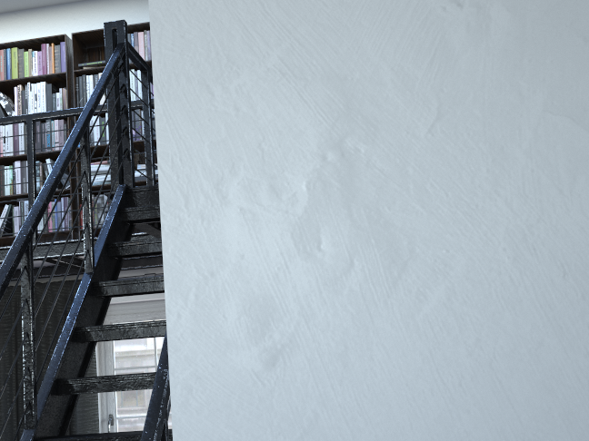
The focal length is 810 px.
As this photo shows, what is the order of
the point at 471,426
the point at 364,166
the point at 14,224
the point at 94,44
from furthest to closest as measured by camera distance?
the point at 94,44, the point at 14,224, the point at 364,166, the point at 471,426

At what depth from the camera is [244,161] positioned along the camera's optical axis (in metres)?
0.92

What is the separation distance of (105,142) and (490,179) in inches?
195

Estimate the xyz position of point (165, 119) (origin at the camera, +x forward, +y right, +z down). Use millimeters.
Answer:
(938, -151, -119)

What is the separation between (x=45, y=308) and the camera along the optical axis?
5611 millimetres

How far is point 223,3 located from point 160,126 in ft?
0.54

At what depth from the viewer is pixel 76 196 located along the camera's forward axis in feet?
18.4

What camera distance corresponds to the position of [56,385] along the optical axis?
2.60 m

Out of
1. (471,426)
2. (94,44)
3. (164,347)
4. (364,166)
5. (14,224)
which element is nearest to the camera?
(471,426)

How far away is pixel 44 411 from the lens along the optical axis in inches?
98.1

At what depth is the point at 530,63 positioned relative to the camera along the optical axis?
899 millimetres

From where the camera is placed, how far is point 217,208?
91 cm

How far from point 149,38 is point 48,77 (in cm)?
80

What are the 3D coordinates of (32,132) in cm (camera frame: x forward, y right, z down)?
(493, -164, -55)

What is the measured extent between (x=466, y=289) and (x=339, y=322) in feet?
0.46

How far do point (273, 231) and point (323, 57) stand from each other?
209 millimetres

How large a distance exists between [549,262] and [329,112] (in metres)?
0.29

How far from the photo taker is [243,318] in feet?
2.92

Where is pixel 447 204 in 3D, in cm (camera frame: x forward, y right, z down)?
(89, 17, -2)

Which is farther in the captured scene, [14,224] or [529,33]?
[14,224]

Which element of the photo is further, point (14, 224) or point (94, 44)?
point (94, 44)

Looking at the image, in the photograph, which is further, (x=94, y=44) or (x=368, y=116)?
(x=94, y=44)

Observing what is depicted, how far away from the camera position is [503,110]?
2.94ft
